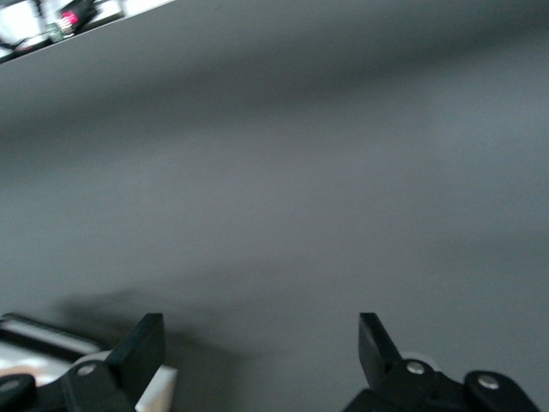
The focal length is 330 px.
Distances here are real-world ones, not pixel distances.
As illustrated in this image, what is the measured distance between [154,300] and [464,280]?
0.48 m

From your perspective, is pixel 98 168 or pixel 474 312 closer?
pixel 474 312

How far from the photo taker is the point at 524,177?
44.6 cm

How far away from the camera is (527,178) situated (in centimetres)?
44.5

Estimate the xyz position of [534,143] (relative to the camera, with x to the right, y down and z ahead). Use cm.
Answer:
(34.4, -8.5, 43.9)

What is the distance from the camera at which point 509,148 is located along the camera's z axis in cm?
44.4

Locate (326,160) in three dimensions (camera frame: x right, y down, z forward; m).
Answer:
(0.072, -0.067, 0.484)

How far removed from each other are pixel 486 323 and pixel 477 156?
24.1cm

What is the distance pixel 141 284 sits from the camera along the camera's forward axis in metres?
0.56

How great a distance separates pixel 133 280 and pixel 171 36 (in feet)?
1.29

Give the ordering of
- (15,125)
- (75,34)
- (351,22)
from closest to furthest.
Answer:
(351,22) → (75,34) → (15,125)

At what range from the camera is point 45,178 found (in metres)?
0.56

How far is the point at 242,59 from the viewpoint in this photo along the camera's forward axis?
19.06 inches

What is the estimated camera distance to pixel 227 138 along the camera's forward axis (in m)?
0.50

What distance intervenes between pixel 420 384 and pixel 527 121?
1.569 feet

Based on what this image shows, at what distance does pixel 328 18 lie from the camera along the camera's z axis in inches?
18.09

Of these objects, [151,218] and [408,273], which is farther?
[151,218]

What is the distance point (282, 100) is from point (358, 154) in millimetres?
135

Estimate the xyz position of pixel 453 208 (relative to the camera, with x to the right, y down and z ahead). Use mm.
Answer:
(248, 1, 464)

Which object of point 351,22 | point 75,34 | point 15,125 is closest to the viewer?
point 351,22

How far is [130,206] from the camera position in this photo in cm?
54.1

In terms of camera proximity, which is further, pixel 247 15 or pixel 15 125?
pixel 15 125

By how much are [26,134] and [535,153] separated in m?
0.78
